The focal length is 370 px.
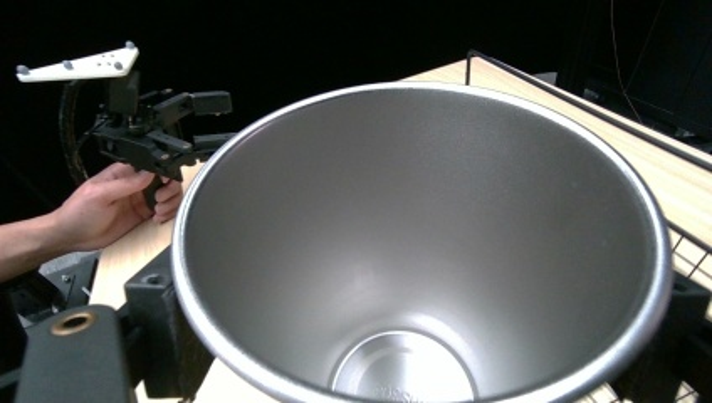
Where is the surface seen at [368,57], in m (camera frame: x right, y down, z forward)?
(0.045, -0.486, 1.236)

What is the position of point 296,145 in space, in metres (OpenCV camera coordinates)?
(-0.013, -0.013, 0.083)

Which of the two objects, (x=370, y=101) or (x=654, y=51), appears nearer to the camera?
(x=370, y=101)

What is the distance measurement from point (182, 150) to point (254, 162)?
0.281 m

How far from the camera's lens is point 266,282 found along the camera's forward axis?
8.4 centimetres

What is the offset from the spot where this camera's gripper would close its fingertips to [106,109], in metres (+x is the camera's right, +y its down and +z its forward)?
(-0.234, -0.089, 0.216)

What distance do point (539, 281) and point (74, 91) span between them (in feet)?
1.328

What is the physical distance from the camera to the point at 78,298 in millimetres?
1222

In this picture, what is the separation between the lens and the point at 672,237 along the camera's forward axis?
0.305 m

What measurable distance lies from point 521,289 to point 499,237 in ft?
0.042

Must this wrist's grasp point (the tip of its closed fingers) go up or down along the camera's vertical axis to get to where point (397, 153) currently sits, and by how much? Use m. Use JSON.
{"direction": "up", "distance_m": 0.018}

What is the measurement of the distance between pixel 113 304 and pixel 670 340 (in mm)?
394

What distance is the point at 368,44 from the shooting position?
1.213 metres

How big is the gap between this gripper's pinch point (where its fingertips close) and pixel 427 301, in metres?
0.030

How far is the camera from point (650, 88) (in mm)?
1386

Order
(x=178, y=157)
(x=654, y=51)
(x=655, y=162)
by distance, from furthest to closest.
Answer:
(x=654, y=51), (x=655, y=162), (x=178, y=157)

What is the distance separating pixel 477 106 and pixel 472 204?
0.92 inches

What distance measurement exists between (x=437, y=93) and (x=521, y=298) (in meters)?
0.051

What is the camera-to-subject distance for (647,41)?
1329 millimetres

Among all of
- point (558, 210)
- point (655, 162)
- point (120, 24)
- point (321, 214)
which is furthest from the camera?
point (120, 24)

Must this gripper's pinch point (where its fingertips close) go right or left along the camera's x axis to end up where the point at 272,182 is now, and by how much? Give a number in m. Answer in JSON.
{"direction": "left", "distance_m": 0.027}

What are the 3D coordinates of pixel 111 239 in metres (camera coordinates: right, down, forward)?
(-0.265, 0.042, 0.395)

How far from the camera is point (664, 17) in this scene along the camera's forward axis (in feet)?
4.162

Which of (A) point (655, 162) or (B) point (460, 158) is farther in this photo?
(A) point (655, 162)

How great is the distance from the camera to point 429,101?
0.083m

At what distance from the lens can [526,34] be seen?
158.0 centimetres
